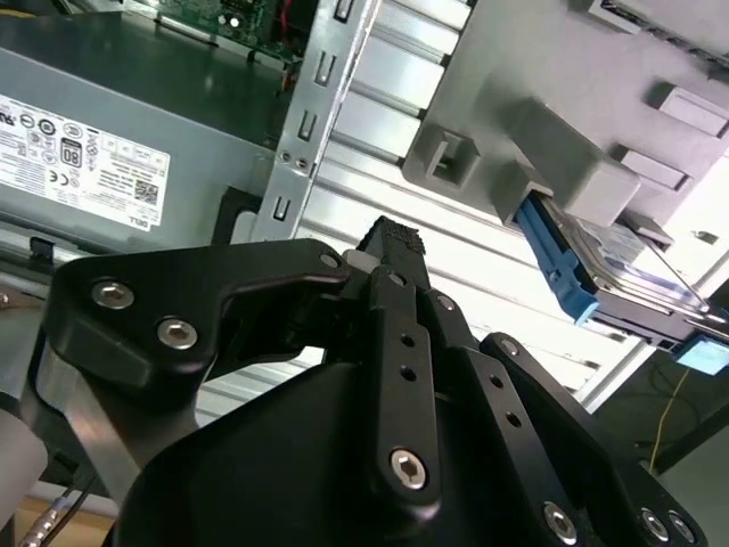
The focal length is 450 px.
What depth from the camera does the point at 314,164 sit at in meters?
0.181

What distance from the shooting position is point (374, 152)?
0.351 m

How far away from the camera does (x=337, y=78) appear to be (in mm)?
163

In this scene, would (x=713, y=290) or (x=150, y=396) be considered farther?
(x=713, y=290)

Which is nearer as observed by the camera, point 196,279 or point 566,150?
point 196,279

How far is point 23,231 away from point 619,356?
0.495 metres

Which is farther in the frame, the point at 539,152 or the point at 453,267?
the point at 453,267

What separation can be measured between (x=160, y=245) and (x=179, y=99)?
0.228 feet

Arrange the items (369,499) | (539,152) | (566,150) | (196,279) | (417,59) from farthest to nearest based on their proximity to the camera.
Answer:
1. (417,59)
2. (539,152)
3. (566,150)
4. (196,279)
5. (369,499)

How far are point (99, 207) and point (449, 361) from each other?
185 mm

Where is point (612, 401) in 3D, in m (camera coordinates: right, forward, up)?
(0.914, 1.640, -0.482)

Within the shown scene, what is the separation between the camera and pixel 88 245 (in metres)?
0.220

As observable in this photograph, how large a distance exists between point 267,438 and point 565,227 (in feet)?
0.850

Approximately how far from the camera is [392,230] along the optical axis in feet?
0.536

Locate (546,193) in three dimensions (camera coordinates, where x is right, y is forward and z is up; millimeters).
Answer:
(129, 317, 54)

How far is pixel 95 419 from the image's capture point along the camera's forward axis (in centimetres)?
6.9

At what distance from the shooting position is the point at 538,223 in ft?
0.972

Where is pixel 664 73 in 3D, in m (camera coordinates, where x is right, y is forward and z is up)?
(0.206, 0.305, 0.134)

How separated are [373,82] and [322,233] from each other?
0.129 metres

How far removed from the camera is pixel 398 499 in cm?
6.1

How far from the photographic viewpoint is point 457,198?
0.363 metres

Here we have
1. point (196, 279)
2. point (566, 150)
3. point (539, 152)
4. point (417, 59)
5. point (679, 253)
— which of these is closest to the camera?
point (196, 279)

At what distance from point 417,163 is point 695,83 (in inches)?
7.75
